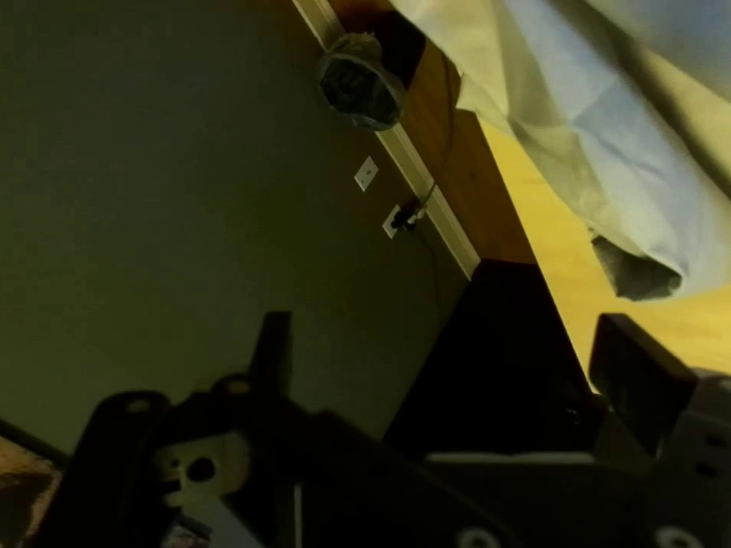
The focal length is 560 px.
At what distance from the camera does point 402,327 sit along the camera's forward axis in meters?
1.984

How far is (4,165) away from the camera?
42.71 inches

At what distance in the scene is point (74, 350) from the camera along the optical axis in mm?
1198

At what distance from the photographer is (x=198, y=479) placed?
11.3cm

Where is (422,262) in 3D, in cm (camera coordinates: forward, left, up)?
(204.2, -20.6, 4.0)

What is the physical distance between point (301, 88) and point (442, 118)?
461 millimetres

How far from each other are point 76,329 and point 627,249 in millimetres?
1232

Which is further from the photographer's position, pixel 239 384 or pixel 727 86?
pixel 727 86

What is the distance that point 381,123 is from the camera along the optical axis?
1.553 meters

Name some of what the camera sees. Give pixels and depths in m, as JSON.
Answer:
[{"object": "sheet", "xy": [649, 152], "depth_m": 0.203}, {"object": "wall", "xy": [109, 190], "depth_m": 1.232}]

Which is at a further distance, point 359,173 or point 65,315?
point 359,173

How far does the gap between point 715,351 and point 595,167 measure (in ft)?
0.791

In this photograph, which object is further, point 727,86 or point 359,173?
point 359,173

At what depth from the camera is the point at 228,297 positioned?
4.820 feet

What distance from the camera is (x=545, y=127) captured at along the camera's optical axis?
216 mm

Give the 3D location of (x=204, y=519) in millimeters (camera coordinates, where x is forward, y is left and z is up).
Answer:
(1441, 423, -644)

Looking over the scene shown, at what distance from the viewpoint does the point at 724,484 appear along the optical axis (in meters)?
0.084

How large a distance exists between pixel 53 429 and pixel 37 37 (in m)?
0.825
